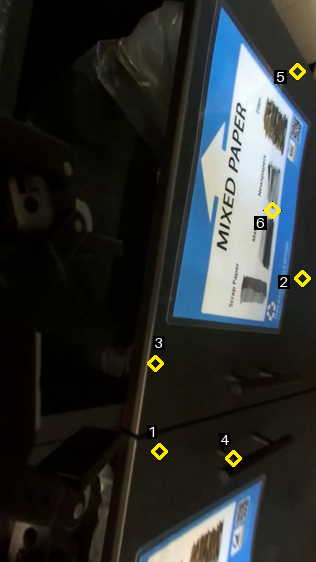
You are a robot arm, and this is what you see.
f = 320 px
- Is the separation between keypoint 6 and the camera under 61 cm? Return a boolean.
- True
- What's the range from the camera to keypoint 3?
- 27.3 cm.
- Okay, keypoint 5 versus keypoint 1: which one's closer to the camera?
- Keypoint 1.
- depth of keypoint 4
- 34.2 cm.
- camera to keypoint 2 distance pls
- 48.9 cm.
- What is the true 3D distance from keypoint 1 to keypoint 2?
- 33.7 cm.
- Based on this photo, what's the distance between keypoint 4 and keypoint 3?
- 16.0 cm.
